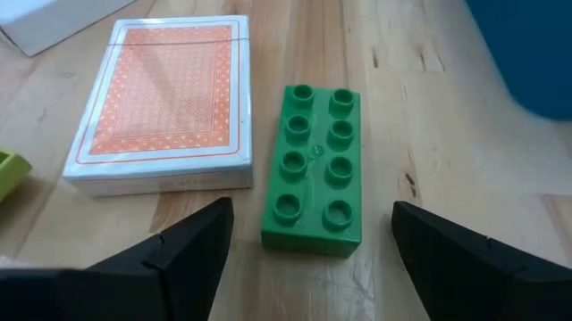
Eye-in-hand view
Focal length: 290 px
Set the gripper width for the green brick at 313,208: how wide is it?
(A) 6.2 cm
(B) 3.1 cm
(B)
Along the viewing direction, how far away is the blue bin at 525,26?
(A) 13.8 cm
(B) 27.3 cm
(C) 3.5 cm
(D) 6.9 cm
(A)
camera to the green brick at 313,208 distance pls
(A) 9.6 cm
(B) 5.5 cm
(A)
